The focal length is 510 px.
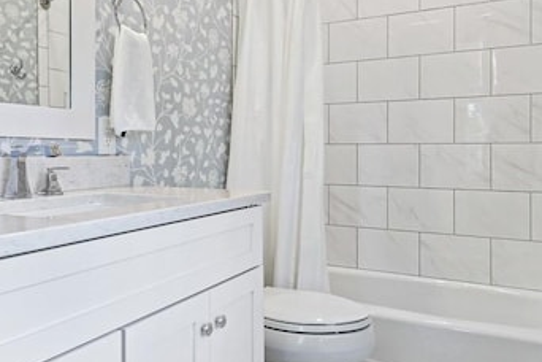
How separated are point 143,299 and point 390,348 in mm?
1504

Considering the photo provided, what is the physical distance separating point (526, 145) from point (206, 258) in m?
1.92

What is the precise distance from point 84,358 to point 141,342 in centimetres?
15

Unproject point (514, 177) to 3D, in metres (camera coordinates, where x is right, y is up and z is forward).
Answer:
(1.16, 0.02, 2.57)

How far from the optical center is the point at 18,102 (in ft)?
4.38

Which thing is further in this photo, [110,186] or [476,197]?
[476,197]

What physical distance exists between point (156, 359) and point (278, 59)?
1.50 meters

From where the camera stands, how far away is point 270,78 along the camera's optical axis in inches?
88.7

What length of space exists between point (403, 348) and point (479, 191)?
3.02 ft

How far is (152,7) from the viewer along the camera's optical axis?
1820 millimetres

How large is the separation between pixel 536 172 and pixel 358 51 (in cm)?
107

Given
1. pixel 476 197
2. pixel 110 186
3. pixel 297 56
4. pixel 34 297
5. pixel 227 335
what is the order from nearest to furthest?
pixel 34 297 → pixel 227 335 → pixel 110 186 → pixel 297 56 → pixel 476 197

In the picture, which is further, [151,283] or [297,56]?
[297,56]

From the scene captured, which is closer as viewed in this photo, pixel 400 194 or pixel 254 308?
pixel 254 308

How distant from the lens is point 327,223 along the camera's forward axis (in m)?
2.99

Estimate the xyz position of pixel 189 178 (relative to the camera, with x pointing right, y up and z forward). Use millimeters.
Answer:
(-332, 10, 2043)

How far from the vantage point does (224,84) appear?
229 centimetres

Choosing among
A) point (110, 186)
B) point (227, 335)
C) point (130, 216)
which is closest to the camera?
point (130, 216)

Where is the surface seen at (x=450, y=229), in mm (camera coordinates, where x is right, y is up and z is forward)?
(907, -246, 2705)

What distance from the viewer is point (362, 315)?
1.81 meters

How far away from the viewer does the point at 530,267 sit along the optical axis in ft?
8.37

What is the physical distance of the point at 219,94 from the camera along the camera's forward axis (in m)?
2.25

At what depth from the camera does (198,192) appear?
1.51 m
